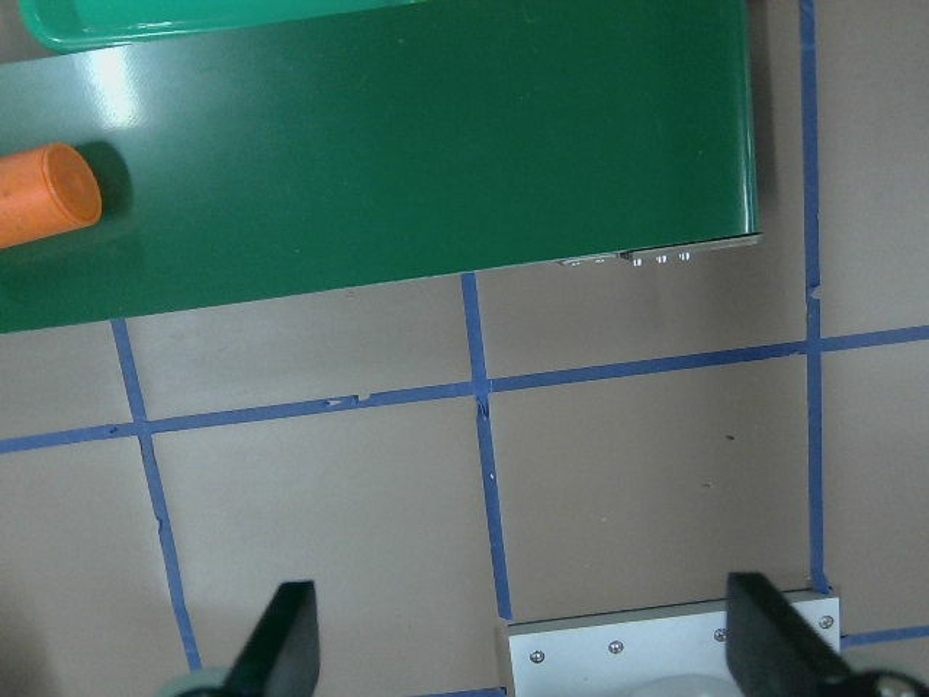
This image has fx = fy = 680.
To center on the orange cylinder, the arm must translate left.
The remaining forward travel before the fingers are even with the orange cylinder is 20.7 cm.
